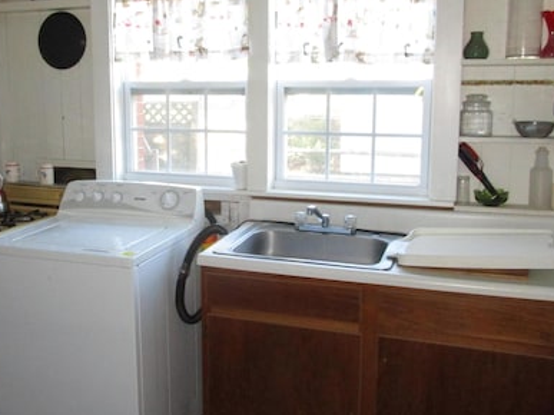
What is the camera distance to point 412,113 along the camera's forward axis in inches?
113

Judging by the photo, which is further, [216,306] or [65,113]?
[65,113]

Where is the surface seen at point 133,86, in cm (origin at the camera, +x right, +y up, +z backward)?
(-74, 63, -318)

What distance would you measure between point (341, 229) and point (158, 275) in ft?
2.66

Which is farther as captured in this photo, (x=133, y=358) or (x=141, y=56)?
(x=141, y=56)

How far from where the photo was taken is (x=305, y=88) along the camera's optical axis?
9.69 ft

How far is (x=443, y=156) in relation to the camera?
270cm

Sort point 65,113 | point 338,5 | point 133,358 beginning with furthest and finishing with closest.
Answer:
point 65,113, point 338,5, point 133,358

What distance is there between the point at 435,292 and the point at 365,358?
0.35 m

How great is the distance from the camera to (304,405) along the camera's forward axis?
2.44m

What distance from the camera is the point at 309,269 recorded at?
2305 millimetres

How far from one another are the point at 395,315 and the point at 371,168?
87cm

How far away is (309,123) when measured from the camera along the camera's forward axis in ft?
9.82

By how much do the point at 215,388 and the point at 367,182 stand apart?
45.2 inches

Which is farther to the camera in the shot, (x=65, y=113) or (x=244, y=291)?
(x=65, y=113)

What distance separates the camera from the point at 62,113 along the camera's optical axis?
3.29 metres

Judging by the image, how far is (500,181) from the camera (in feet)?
9.09

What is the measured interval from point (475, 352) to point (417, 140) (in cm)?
101

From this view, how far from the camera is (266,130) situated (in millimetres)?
2901

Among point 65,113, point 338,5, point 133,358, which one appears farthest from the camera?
point 65,113

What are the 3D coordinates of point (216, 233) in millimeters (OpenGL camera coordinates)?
(-273, -118, -2827)

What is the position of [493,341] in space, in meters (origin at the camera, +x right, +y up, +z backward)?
(0.71, -0.44, -2.21)

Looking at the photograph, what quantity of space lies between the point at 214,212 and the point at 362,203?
712mm
